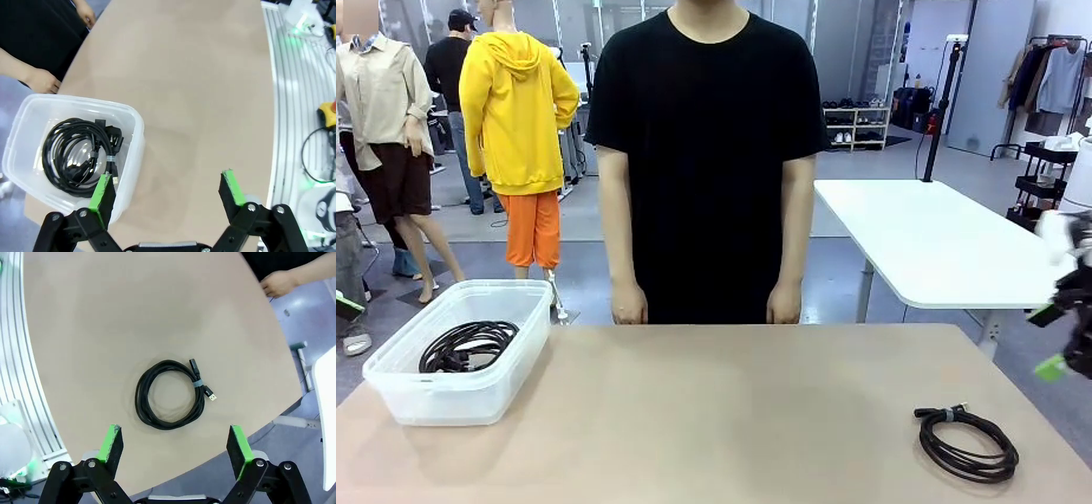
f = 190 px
front-most of the surface at column 109, row 30, the surface at column 249, row 105 - the surface at column 249, row 105
nearer item, the surface at column 221, row 139 vs the surface at column 255, row 20 - the surface at column 221, row 139
the surface at column 327, row 161 depth estimate - 46 centimetres
3D dist the surface at column 327, row 161 to the surface at column 255, row 20 - 52 centimetres
depth at the surface at column 327, row 133 - 49 centimetres
the surface at column 111, row 52 depth estimate - 52 centimetres
